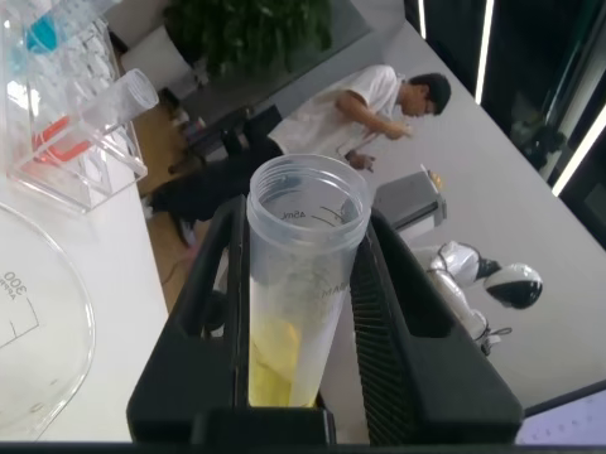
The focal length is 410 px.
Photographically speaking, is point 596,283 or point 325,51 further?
point 325,51

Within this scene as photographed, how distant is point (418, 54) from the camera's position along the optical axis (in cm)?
386.7

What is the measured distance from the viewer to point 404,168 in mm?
3384

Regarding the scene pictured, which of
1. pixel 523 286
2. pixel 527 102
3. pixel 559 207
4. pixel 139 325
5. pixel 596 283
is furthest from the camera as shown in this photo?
pixel 527 102

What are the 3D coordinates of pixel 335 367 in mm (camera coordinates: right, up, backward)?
(237, -1067, -3124)

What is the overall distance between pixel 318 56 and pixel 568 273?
7.628 ft

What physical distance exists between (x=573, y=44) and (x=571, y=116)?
2.138 feet

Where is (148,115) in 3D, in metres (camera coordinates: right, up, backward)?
(-1.097, 0.791, -2.816)

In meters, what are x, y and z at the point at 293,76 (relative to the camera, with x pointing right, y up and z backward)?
(-0.082, 1.196, -3.267)

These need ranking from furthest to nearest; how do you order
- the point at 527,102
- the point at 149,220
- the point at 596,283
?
the point at 527,102 > the point at 596,283 > the point at 149,220

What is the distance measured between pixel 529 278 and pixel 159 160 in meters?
2.126

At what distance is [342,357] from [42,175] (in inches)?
119.52

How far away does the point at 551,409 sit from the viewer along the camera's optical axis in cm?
228.7

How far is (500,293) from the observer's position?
5.921 feet

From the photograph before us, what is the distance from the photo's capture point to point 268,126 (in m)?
3.066

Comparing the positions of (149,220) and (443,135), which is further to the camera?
(443,135)

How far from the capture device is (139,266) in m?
0.400

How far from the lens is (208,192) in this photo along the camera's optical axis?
2.140m

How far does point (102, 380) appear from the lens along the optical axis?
283mm

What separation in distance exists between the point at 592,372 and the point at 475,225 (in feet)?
3.664

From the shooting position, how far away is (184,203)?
2.161m

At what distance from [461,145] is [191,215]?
7.235ft

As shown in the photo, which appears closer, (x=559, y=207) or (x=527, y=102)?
(x=559, y=207)
